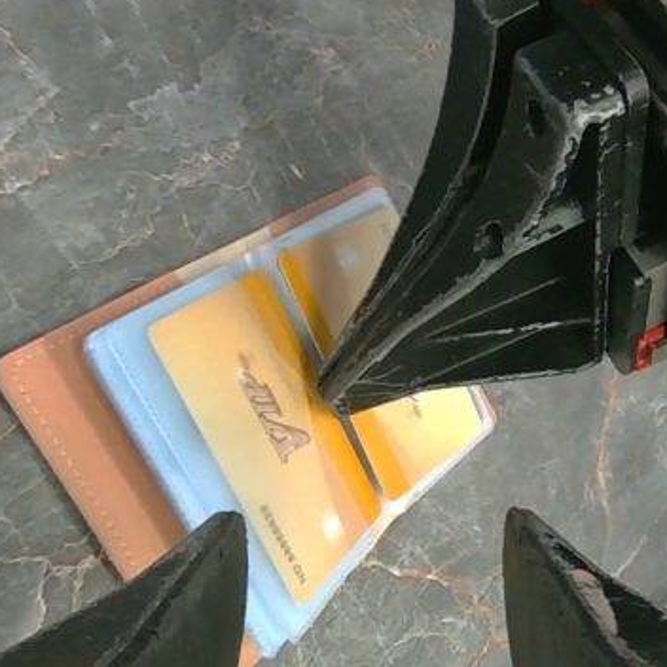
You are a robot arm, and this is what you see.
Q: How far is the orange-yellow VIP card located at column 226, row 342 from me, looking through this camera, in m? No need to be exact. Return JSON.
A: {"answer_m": 0.22}
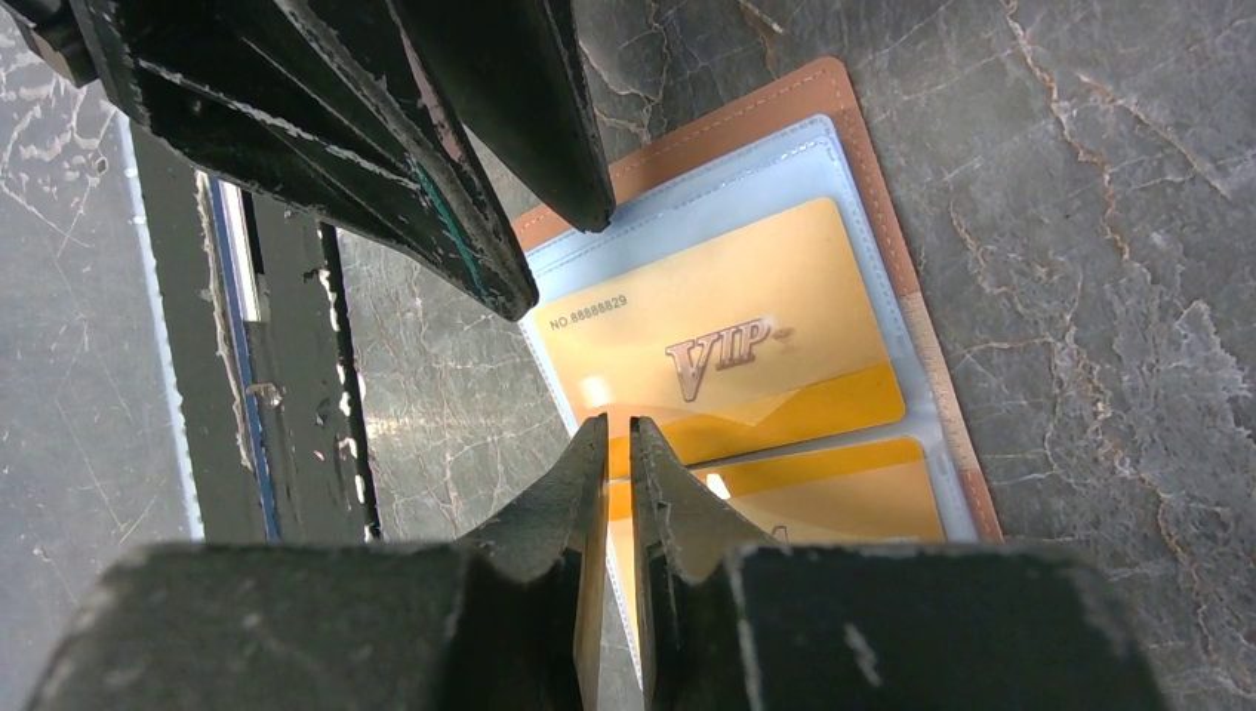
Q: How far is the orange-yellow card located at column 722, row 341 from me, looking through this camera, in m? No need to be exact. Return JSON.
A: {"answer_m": 0.16}
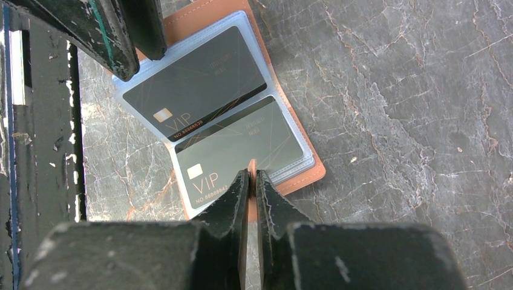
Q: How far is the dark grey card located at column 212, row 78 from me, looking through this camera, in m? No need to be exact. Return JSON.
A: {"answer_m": 0.17}
